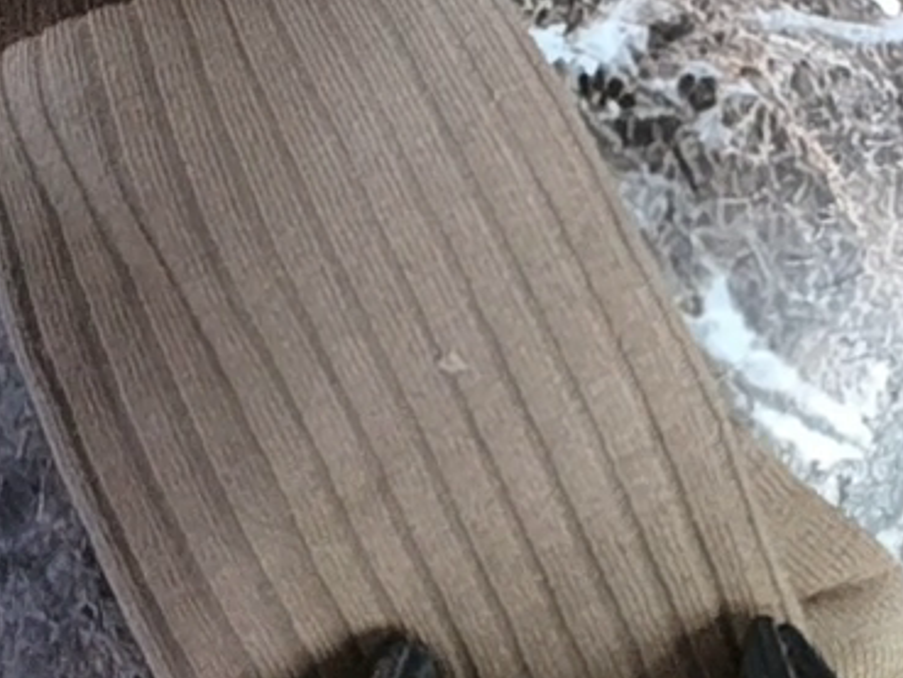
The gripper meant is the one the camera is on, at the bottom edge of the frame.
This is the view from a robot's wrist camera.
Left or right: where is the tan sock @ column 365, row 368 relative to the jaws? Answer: left
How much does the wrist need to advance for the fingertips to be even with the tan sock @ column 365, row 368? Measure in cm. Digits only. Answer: 2.2
